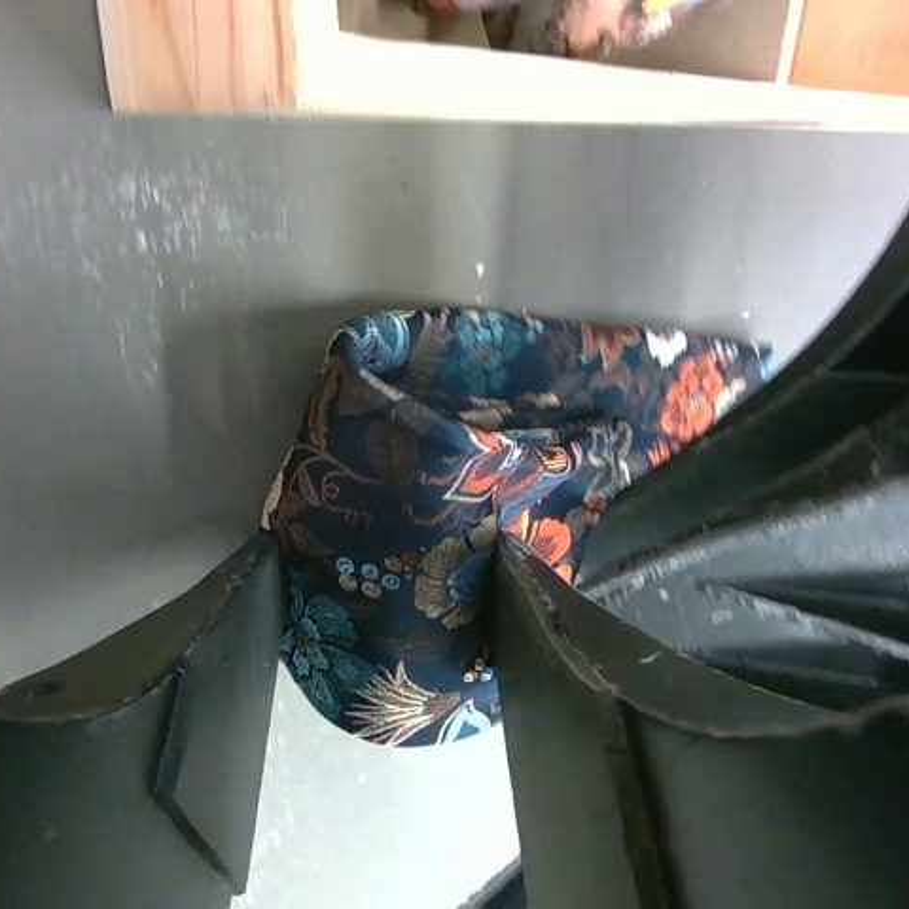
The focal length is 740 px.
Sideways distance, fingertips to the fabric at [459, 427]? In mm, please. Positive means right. +13
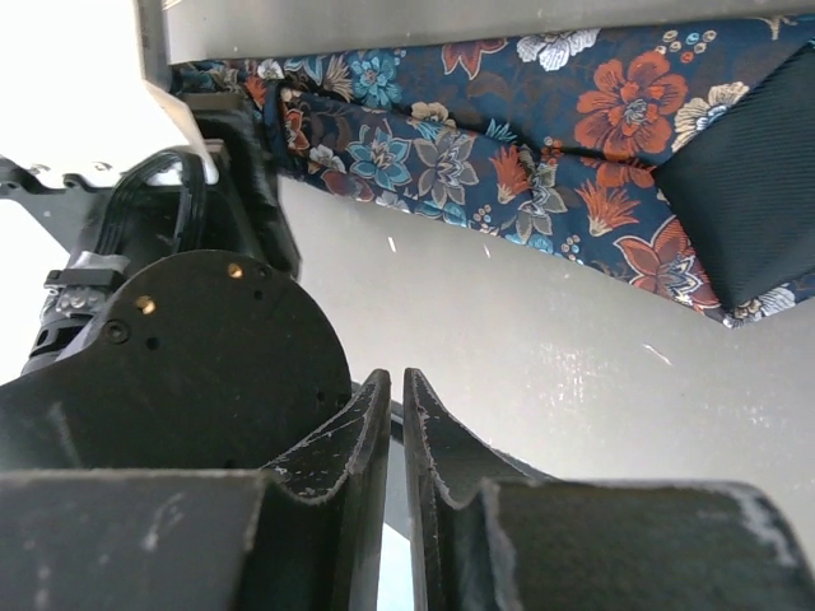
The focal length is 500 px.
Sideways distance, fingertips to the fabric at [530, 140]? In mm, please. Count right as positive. +46
